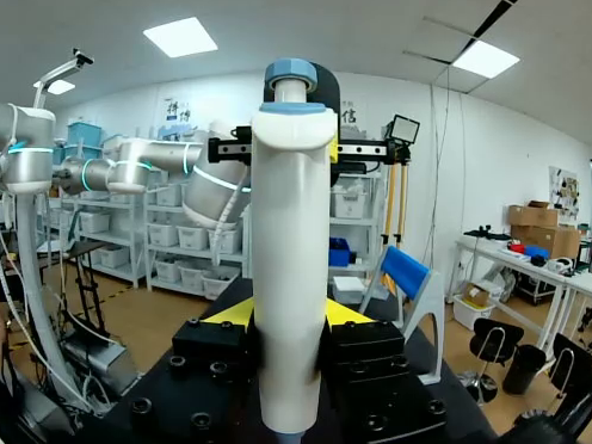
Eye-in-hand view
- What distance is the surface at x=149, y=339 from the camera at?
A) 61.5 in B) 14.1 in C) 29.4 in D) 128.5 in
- A
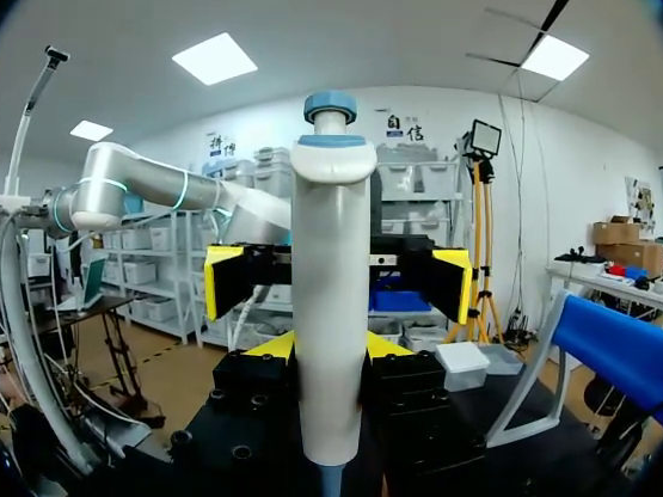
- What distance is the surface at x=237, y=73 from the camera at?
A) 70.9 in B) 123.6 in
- A
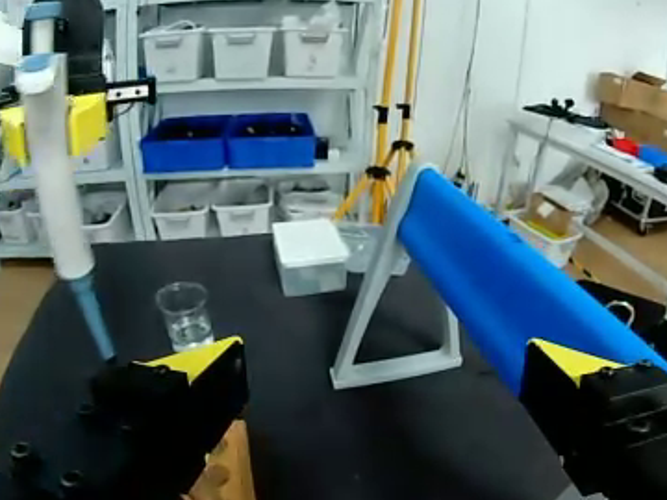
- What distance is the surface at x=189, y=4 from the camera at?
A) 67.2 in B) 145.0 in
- A
